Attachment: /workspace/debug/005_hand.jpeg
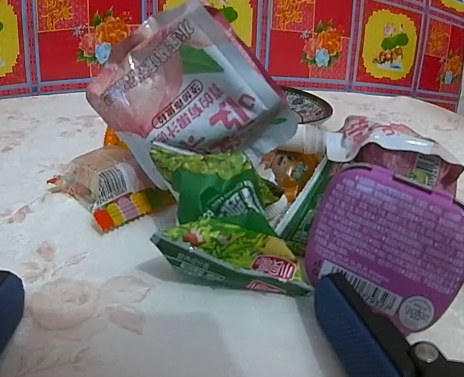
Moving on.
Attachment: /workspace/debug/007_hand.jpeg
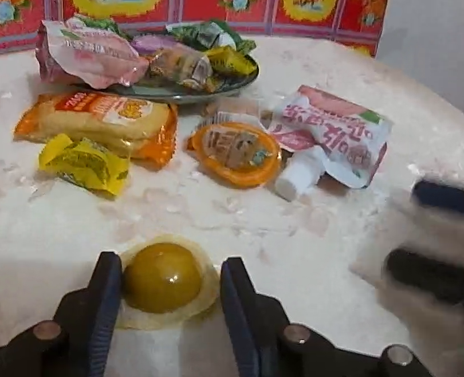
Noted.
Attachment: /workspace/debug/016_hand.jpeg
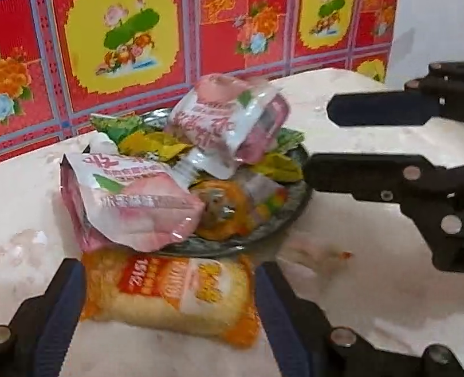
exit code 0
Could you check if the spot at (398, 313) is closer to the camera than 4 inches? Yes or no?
no
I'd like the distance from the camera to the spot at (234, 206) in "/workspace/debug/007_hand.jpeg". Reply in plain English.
Depth: 6.7 inches.
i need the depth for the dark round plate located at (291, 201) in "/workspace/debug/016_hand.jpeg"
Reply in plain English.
Somewhere near 9.2 inches.
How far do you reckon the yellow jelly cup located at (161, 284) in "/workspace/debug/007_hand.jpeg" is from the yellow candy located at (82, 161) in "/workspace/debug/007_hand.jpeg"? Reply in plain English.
Just about 3.0 inches.
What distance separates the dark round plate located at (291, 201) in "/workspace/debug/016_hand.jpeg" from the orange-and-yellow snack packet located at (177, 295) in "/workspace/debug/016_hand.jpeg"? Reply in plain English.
Close to 4.1 inches.
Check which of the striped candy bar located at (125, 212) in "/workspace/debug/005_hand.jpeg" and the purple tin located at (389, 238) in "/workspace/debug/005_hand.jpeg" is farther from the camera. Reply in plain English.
It would be the striped candy bar.
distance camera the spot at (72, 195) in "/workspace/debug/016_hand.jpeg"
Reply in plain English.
Around 7.2 inches.
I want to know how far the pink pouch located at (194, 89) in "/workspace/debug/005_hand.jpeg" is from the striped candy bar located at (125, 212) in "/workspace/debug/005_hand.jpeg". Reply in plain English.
I'd say 2.5 inches.
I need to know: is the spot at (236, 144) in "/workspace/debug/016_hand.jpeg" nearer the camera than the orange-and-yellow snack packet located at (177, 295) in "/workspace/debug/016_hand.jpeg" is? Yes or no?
no
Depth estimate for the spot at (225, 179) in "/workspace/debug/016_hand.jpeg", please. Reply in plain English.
Close to 8.8 inches.
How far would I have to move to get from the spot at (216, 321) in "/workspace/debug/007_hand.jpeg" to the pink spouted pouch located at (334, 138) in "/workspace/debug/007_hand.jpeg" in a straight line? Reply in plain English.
~4.7 inches
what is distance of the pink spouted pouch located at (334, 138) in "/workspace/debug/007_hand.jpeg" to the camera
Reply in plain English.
About 7.4 inches.
